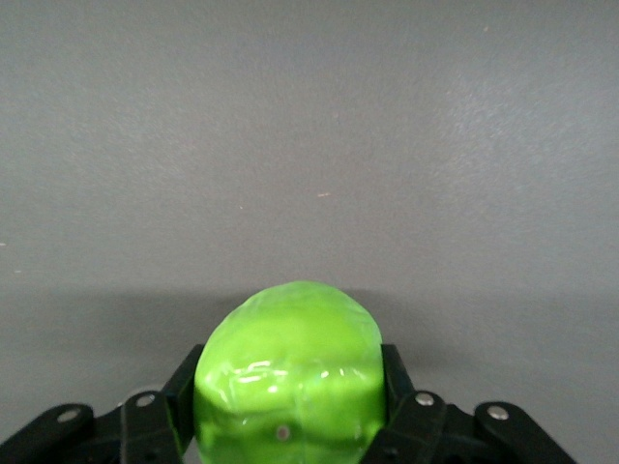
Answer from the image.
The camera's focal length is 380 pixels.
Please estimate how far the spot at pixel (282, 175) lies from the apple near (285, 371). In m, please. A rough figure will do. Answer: 0.11 m
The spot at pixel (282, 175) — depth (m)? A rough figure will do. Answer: 0.20 m
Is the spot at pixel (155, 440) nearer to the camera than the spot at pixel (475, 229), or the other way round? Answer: The spot at pixel (155, 440)
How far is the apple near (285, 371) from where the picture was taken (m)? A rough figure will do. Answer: 0.12 m
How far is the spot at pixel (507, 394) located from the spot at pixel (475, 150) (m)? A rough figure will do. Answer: 0.13 m
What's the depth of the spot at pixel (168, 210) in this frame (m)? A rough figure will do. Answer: 0.20 m
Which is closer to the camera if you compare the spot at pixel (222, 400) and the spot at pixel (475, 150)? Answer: The spot at pixel (222, 400)
